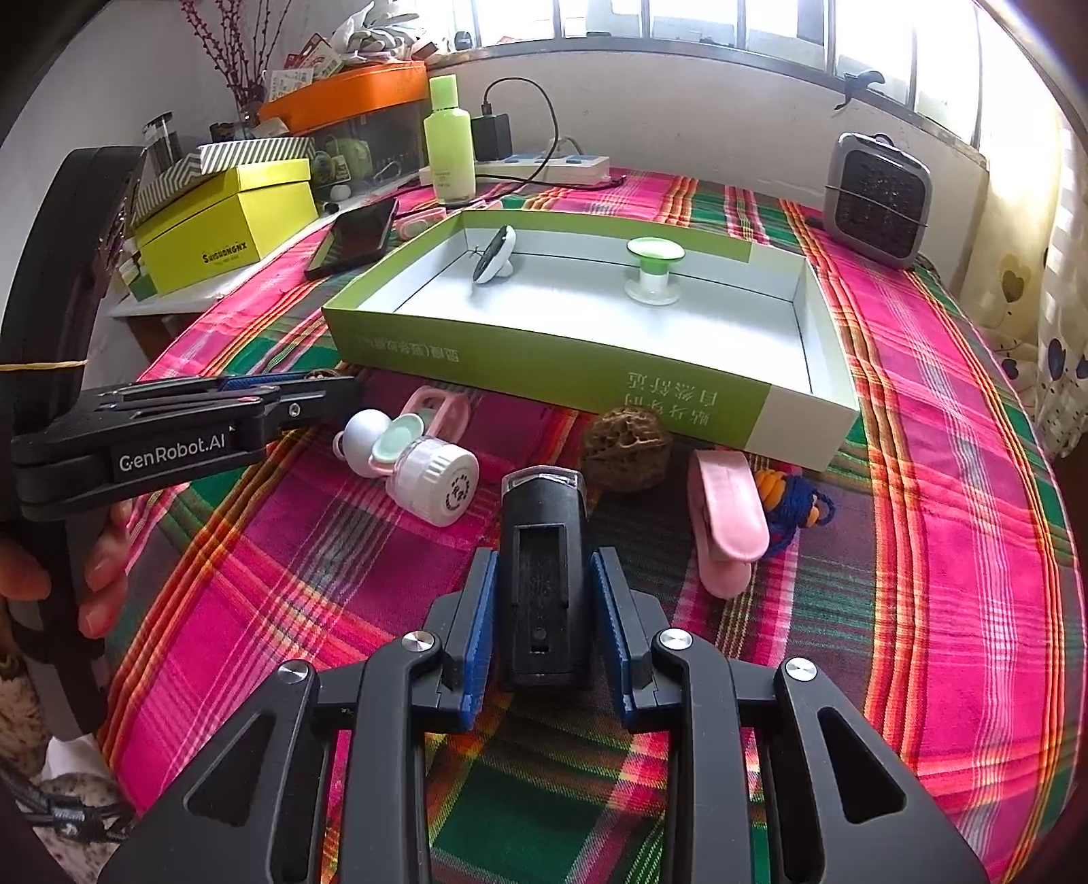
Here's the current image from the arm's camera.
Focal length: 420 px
Input: in the image, relative to the yellow box at (224, 225), is the shallow green-sided box at (508, 342) left or right?
Output: Right.
Input: Someone wants to drag the white ribbed cap at (436, 477) to the yellow box at (224, 225). Do they drag it right or left in the picture?
Output: Left.
Input: How does the yellow box at (224, 225) compare with the shallow green-sided box at (508, 342) in distance from the camera? Answer farther or closer.
Output: Farther.
Input: So to get the yellow box at (224, 225) to the white ribbed cap at (436, 477), are we moving it closer to the camera or farther from the camera?
Output: Closer.
Input: In this gripper camera view, is the white ribbed cap at (436, 477) too wide to fit between fingers that open to 61 millimeters? True or false?
Output: False.
